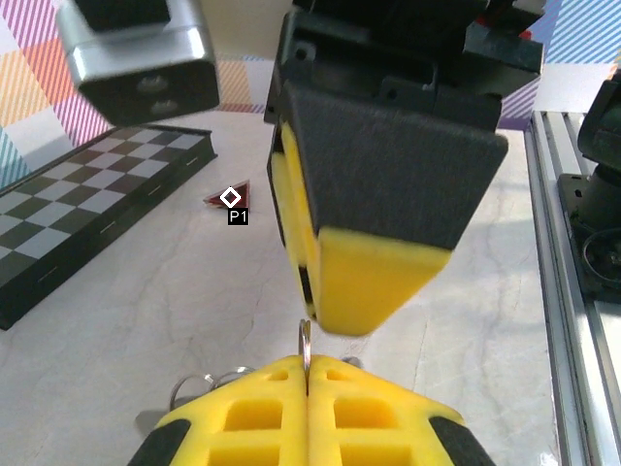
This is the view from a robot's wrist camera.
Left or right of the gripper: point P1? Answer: Left
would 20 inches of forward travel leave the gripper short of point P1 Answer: No
